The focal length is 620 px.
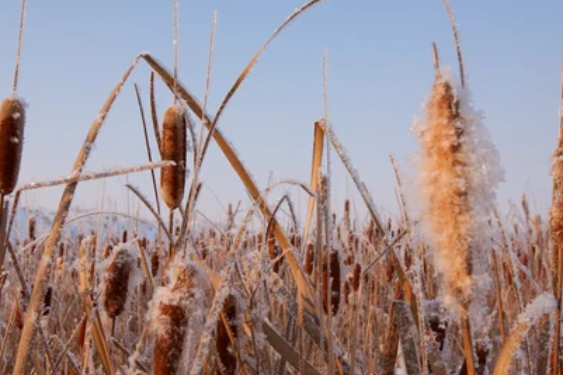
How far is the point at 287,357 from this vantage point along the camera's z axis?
1144 millimetres

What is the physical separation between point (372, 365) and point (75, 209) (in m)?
1.65

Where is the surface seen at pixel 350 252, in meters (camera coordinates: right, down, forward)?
(0.40, 0.37, 3.56)

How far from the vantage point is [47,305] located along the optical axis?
2.01 meters

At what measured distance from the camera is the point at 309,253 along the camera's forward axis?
1652 mm

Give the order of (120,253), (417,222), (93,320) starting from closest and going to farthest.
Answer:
(417,222) → (120,253) → (93,320)

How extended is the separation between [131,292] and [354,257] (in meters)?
2.39

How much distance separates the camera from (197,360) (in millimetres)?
808

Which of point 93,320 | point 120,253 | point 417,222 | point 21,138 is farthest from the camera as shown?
point 93,320

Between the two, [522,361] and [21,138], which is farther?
[522,361]

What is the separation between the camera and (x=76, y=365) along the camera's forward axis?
5.11 ft

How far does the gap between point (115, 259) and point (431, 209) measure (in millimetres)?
551

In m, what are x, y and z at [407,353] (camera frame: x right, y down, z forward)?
(0.20, 0.26, 0.98)

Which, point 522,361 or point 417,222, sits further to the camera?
point 522,361

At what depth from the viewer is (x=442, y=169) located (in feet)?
1.85

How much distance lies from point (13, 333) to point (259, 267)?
2138 mm

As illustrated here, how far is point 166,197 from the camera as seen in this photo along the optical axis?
967 millimetres

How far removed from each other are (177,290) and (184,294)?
14 millimetres

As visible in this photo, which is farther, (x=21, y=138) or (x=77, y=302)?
(x=77, y=302)

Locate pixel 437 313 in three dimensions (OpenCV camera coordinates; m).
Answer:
(0.34, 0.27, 1.33)

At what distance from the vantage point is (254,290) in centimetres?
127

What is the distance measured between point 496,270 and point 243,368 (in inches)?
26.6

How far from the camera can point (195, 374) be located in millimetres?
811
